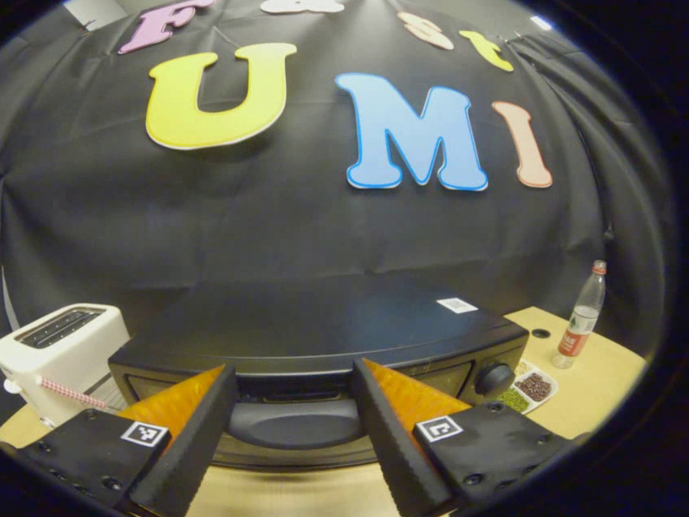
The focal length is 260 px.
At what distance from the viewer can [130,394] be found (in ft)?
0.407

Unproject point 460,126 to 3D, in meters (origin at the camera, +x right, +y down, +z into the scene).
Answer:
(0.311, -0.359, 0.524)

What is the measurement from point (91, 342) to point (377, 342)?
332mm

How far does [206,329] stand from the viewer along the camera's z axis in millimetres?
193

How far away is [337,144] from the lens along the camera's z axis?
453mm

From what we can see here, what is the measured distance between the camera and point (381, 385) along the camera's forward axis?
111 millimetres

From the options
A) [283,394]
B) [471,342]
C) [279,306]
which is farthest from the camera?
[279,306]

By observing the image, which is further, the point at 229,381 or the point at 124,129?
the point at 124,129

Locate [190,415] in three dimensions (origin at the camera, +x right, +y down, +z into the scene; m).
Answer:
(-0.056, 0.074, 0.072)

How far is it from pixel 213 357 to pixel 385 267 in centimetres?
38.8

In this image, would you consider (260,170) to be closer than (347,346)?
No

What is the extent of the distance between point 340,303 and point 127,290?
0.430 m

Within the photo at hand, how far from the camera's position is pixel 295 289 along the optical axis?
332 mm

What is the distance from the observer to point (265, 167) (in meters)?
0.424

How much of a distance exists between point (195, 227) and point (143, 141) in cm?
24.2

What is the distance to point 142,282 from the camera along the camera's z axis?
385 millimetres

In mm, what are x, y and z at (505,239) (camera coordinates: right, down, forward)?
(414, -48, 567)

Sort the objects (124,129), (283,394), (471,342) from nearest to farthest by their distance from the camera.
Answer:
(283,394)
(471,342)
(124,129)

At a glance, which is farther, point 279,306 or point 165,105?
point 165,105

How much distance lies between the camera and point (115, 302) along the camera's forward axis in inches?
14.61

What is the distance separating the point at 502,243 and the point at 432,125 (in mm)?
355

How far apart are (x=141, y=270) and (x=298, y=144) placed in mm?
410

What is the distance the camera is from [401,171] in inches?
19.22
